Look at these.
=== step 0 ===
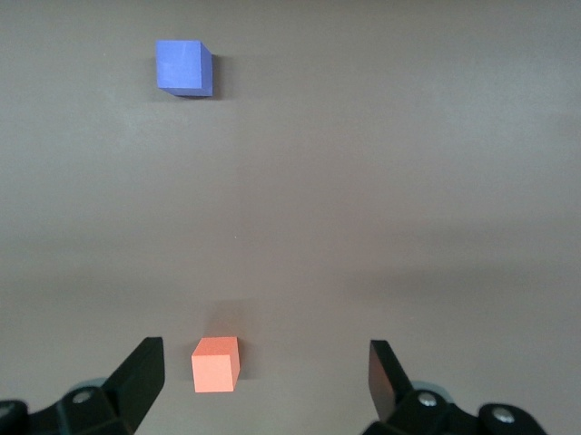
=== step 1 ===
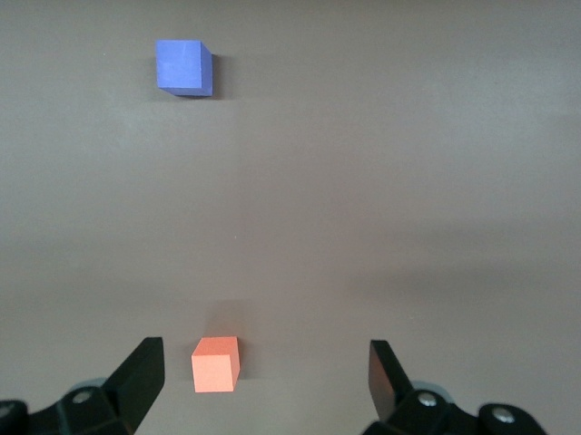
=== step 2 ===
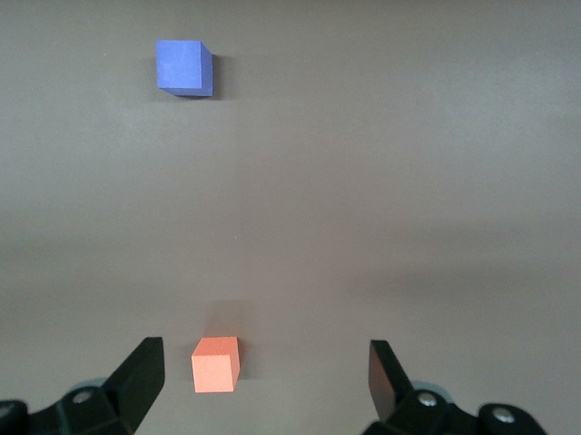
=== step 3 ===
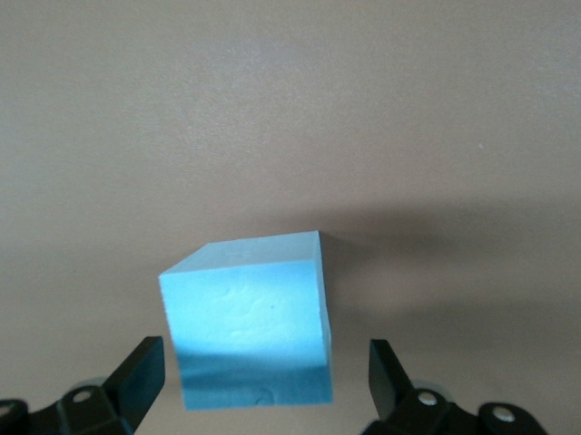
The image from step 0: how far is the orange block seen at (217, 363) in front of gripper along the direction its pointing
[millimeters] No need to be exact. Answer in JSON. {"result_mm": 356}
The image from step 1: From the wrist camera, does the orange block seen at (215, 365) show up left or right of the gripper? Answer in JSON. {"result": "left"}
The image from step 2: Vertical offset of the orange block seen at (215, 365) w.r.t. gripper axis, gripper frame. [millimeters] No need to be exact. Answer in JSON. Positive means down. {"down_mm": 208}
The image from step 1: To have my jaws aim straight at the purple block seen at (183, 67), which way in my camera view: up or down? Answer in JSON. {"result": "up"}
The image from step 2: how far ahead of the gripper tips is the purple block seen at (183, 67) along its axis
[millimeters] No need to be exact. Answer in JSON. {"result_mm": 322}
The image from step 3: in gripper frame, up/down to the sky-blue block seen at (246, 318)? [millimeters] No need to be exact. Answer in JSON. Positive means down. {"down_mm": -27}
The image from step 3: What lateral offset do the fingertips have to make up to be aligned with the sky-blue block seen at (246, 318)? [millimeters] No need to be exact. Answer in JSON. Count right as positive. {"right_mm": -6}
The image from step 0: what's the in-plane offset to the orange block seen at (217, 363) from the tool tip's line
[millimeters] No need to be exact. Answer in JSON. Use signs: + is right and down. {"right_mm": -102, "down_mm": 207}
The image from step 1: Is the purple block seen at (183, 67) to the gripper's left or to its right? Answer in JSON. {"result": "left"}
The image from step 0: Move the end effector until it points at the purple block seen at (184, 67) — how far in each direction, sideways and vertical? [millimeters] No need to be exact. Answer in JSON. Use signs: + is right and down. {"right_mm": -127, "down_mm": -223}
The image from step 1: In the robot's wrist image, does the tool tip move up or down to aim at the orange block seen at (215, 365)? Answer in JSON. {"result": "down"}
